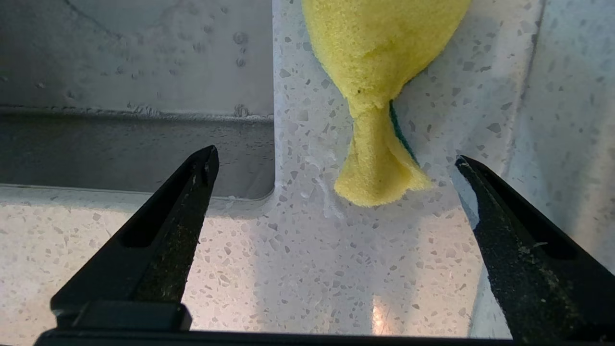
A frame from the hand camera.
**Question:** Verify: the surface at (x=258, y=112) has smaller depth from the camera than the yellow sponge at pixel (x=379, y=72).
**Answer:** No.

